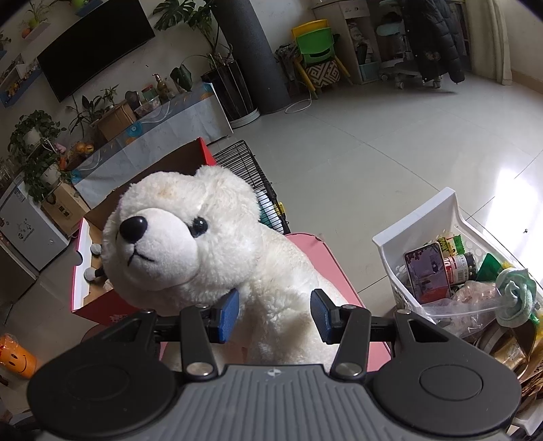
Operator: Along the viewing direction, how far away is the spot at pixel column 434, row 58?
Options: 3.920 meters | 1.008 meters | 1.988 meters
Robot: 1.008 meters
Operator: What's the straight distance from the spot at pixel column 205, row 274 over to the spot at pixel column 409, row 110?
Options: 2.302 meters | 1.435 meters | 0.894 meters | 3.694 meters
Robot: 1.435 meters
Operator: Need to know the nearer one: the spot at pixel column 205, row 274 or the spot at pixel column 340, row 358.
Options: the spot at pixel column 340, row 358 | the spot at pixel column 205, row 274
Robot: the spot at pixel column 340, row 358
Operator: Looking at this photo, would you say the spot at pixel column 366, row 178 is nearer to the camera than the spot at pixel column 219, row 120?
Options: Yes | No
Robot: Yes
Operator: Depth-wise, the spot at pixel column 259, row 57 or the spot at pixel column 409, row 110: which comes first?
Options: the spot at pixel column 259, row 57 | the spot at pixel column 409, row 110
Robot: the spot at pixel column 409, row 110
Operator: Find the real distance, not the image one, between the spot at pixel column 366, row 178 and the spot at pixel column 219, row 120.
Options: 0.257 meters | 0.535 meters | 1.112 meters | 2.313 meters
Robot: 1.112 meters
